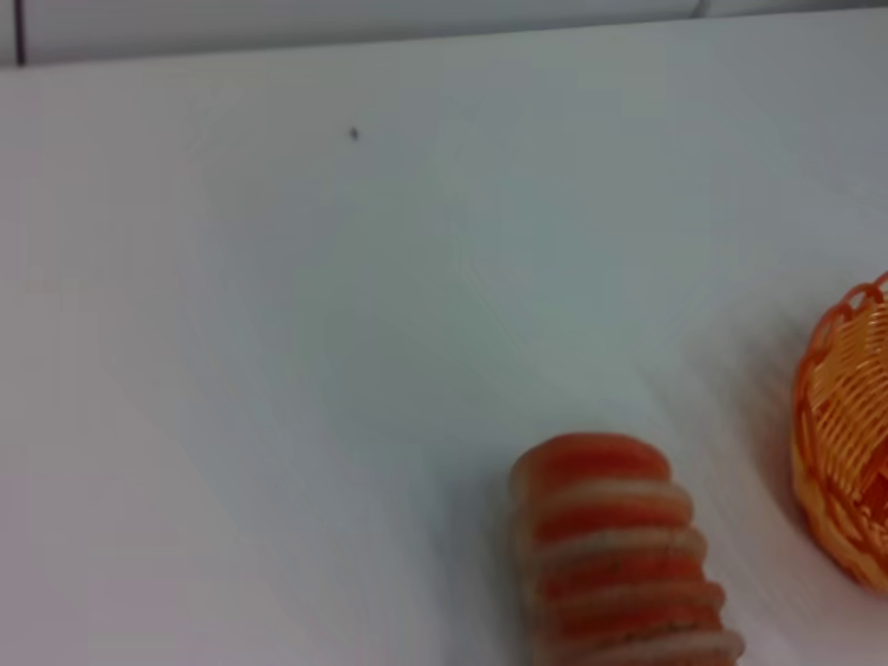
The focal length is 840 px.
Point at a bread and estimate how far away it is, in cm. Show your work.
Pixel: (618, 554)
Opposite edges: (514, 549), (705, 549)
Size in pixels = 705 − 514 = 191 px
Actual size ≈ 5.7 cm
Distance = focal length × actual size / size in pixels = 840 × 5.7 / 191 = 25.1 cm
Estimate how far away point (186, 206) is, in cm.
32.1
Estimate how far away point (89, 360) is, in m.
0.273
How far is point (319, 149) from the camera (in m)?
0.362
